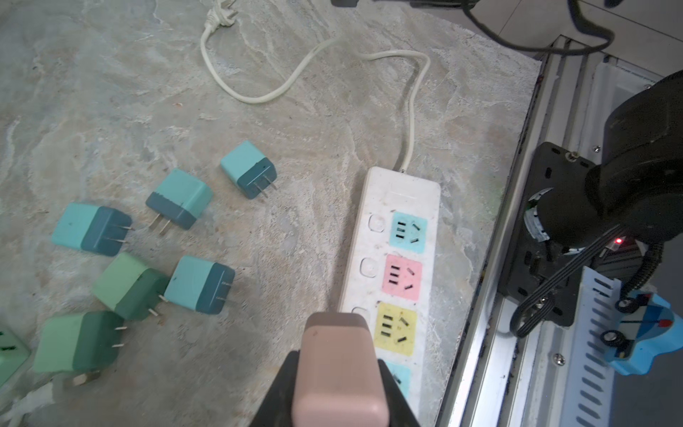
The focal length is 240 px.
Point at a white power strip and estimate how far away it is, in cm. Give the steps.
Position in the image: (390, 269)
Edges: (344, 286), (429, 295)
Span in the image = sqrt((429 - 344)^2 + (295 - 286)^2) = 85 px
True span ≈ 7.8 cm
Depth = focal length * true span / span in the image = 240 * 7.8 / 85 = 22.0 cm
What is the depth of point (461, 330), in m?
0.237
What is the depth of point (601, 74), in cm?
34.9
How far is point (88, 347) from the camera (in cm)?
19.2
